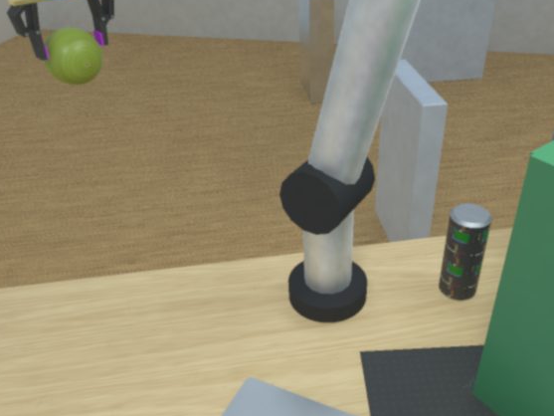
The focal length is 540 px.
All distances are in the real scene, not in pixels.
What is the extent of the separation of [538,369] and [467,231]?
205 millimetres

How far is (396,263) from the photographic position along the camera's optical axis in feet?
2.693

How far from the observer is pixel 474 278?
0.721 metres

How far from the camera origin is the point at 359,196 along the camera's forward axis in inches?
25.56

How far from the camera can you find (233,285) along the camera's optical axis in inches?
31.50

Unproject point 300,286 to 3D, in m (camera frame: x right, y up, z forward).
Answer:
(0.033, -0.106, 0.738)

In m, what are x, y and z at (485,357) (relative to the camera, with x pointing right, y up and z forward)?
(0.227, -0.163, 0.576)

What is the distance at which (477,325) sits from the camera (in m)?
0.706

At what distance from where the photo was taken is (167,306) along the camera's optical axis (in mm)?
771

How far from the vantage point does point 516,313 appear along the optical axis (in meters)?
0.517

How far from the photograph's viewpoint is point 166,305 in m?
0.773

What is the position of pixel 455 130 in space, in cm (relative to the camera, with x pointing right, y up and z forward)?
(91.2, 39.4, 273.2)

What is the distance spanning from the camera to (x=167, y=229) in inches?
84.07
